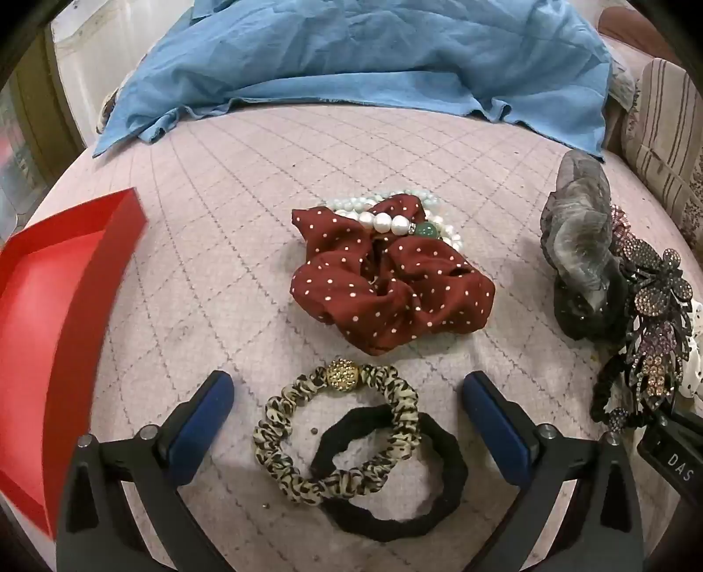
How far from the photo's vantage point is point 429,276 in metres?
0.096

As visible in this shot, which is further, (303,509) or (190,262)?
(190,262)

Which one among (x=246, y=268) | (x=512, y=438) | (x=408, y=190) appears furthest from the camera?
(x=408, y=190)

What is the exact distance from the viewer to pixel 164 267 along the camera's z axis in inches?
5.58

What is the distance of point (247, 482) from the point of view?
7.9 centimetres

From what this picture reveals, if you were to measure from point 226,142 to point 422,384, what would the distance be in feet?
0.984

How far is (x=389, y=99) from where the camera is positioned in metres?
0.298

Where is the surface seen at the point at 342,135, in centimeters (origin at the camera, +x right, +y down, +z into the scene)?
(-0.7, -15.6, 23.2)

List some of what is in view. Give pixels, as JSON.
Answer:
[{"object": "black band", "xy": [390, 473]}]

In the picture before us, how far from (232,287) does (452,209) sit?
144mm

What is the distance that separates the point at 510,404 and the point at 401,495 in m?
0.051

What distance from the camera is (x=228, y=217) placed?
0.165 meters

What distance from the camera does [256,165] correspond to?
20.4 centimetres

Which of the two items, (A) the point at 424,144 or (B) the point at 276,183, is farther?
(A) the point at 424,144

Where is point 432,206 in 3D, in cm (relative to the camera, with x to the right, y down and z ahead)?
(5.5, -5.8, 16.5)

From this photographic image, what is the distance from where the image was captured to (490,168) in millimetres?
200

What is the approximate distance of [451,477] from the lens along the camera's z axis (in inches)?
2.97

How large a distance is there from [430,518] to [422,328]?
7.1cm
